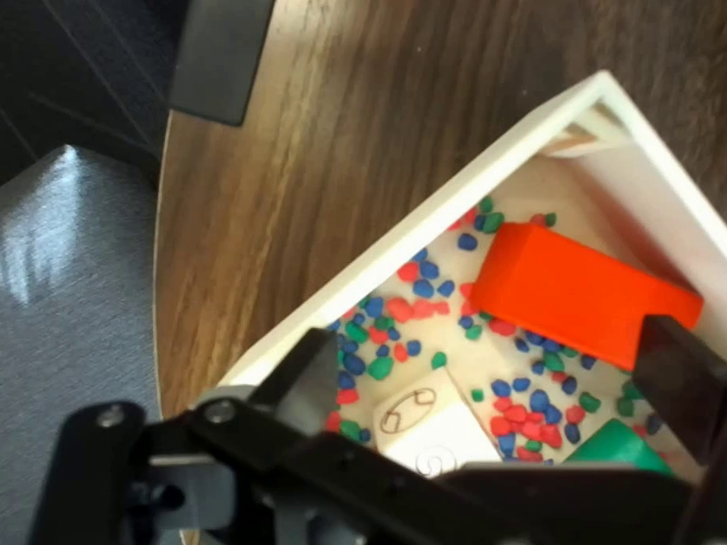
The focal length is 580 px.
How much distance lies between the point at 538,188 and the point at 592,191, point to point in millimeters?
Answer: 18
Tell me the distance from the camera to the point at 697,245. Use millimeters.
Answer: 154
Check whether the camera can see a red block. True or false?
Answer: true
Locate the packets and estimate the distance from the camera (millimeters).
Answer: not in frame
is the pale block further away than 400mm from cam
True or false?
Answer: false
